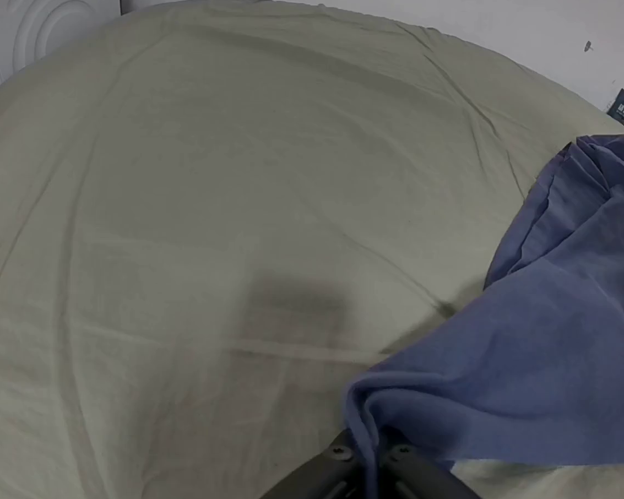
Input: Check whether point (x=486, y=365) lies at a greater depth than point (x=395, y=460). Return a boolean.
Output: True
Input: Check whether point (x=551, y=366) lies at a greater depth than point (x=121, y=182). Return a boolean.
Output: False
Input: Check whether point (x=284, y=194) lies at a greater depth than point (x=338, y=256). Return a boolean.
Output: True
Input: What's the camera depth reading for point (x=571, y=312)? No need to be exact. Reply in plain English.
Output: The depth of point (x=571, y=312) is 13 centimetres.
